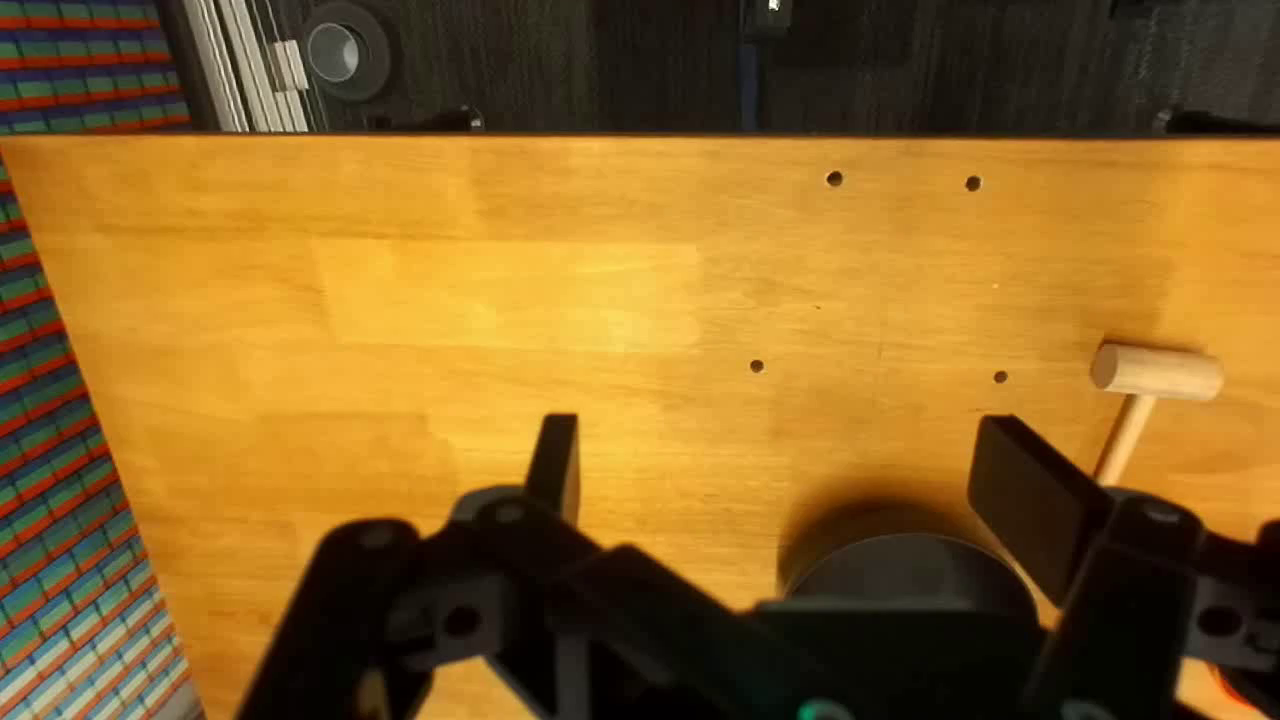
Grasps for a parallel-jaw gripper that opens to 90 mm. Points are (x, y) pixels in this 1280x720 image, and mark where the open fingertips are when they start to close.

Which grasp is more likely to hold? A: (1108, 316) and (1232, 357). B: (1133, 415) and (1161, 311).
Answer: B

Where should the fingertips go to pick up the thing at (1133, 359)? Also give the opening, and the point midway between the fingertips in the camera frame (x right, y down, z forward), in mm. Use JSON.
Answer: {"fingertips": [[1142, 399], [1161, 329]], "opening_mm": 48, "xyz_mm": [320, 1, 462]}

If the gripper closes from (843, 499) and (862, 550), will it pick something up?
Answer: Yes

